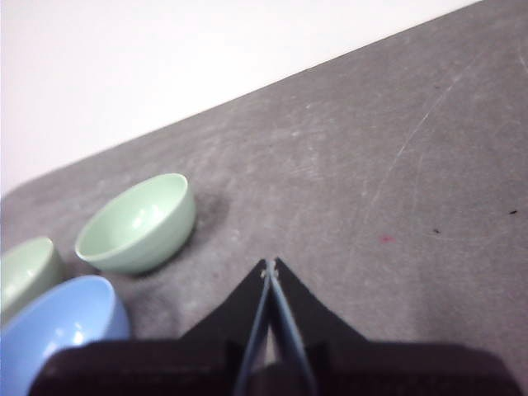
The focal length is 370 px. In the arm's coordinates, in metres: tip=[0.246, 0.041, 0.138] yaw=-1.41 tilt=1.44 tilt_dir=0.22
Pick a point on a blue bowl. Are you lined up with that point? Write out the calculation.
Blue bowl: pixel (62, 329)
Where the gripper would land if lowered straight down: below the picture
Error right in the picture ≈ -0.246 m
Error up in the picture ≈ 0.134 m
Picture right, in the arm's axes = (cos(yaw), sin(yaw)) = (cos(-1.41), sin(-1.41)) = (0.160, -0.987)
Picture up, in the arm's axes = (-sin(yaw), cos(yaw)) = (0.987, 0.160)
Move = error right × picture right + error up × picture up = -0.246 × (0.160, -0.987) + 0.134 × (0.987, 0.160) = (0.093, 0.264) m
Target = tip + move = (0.246, 0.041) + (0.093, 0.264) = (0.339, 0.305) m
Length of the move = √(0.093² + 0.264²) = 0.280 m
Lined up (within 0.02 m)? 0.280 ≥ 0.02, so no
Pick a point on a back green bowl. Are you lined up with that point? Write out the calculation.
Back green bowl: pixel (141, 224)
Where the gripper would land if lowered straight down: below the picture
Error right in the picture ≈ -0.212 m
Error up in the picture ≈ 0.284 m
Picture right, in the arm's axes = (cos(yaw), sin(yaw)) = (cos(-1.41), sin(-1.41)) = (0.160, -0.987)
Picture up, in the arm's axes = (-sin(yaw), cos(yaw)) = (0.987, 0.160)
Move = error right × picture right + error up × picture up = -0.212 × (0.160, -0.987) + 0.284 × (0.987, 0.160) = (0.246, 0.255) m
Target = tip + move = (0.246, 0.041) + (0.246, 0.255) = (0.492, 0.296) m
Length of the move = √(0.246² + 0.255²) = 0.354 m
Lined up (within 0.02 m)? 0.354 ≥ 0.02, so no
